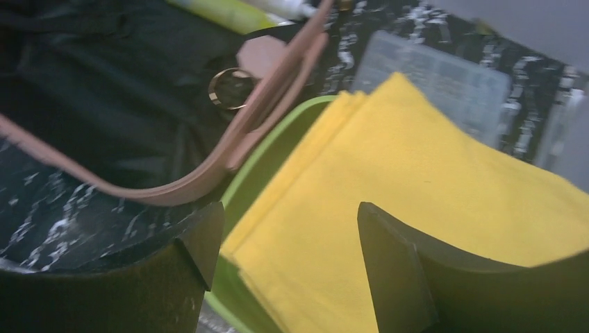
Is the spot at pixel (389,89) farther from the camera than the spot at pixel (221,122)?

No.

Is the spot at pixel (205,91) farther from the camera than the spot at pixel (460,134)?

Yes.

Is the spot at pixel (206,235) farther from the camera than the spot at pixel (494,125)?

No.

